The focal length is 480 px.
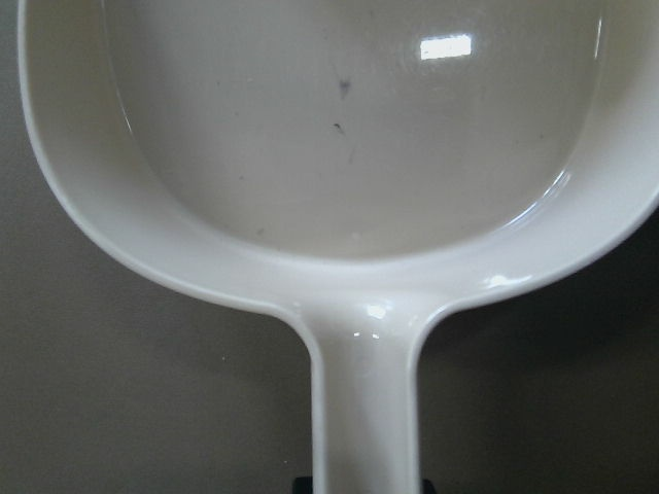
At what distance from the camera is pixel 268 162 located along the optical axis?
0.636 feet

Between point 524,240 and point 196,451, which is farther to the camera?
point 196,451

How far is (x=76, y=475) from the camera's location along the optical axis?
21.4cm

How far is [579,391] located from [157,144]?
19.9cm

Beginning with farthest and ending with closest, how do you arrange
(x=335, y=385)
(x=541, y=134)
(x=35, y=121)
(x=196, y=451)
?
(x=196, y=451)
(x=541, y=134)
(x=35, y=121)
(x=335, y=385)

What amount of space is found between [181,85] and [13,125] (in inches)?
3.37

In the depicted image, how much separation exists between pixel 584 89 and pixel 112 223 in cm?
18.4

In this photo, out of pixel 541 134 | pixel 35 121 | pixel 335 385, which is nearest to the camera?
pixel 335 385

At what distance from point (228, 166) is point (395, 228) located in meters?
0.073

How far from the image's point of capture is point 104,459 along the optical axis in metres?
0.213

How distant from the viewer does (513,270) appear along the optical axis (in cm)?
16.2

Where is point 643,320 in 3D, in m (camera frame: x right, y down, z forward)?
(0.124, 0.028, 0.189)

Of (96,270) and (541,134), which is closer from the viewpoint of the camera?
(541,134)

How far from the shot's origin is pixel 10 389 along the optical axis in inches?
8.55

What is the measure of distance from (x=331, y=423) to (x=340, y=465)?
1.1cm

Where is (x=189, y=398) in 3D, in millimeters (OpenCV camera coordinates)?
(-61, 65, 209)

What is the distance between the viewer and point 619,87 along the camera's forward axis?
0.178 meters

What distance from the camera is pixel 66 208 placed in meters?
0.162

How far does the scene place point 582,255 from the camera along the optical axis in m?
0.154

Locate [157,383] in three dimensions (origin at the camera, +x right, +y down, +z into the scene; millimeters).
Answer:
(-76, 59, 210)

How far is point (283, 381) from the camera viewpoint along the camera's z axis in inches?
8.05

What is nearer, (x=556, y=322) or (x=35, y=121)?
(x=35, y=121)

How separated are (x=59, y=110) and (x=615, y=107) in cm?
20.6
